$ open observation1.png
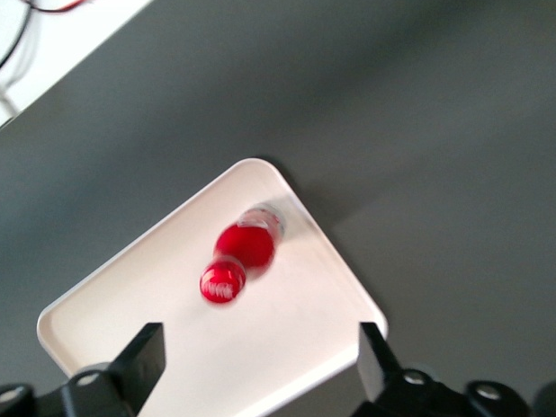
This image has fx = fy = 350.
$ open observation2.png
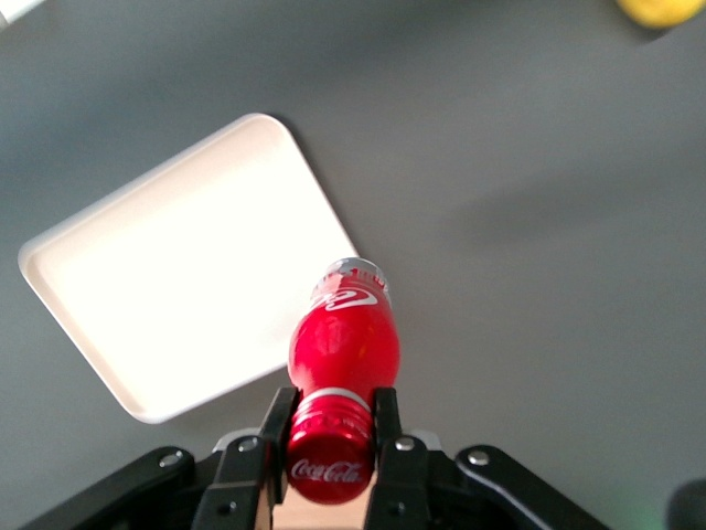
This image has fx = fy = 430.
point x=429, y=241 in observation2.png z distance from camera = 0.462 m.
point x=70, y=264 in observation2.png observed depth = 0.486 m.
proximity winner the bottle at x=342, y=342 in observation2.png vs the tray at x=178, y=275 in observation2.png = The bottle.
